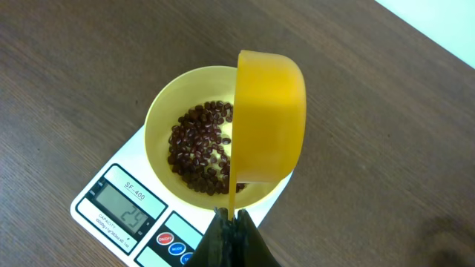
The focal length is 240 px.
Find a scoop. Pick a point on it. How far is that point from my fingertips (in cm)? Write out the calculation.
Where the fingertips would meet: at (234, 221), depth ≈ 9.5 cm
Scoop: at (269, 95), depth ≈ 10.1 cm
Ahead = object depth - fingertip depth = 10.1 - 9.5 = 0.6 cm
Right of the fingertips ≈ 1.5 cm
Down from the fingertips ≈ -5.1 cm
Distance = √(ahead² + right² + down²) = √(0.6² + 1.5² + (-5.1)²) = 5.3 cm
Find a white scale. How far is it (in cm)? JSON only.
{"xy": [149, 226], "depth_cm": 22.2}
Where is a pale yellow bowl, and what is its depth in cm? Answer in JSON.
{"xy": [205, 84], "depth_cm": 22.1}
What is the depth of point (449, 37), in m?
0.35
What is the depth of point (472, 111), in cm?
34.0
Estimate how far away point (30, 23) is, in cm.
28.8
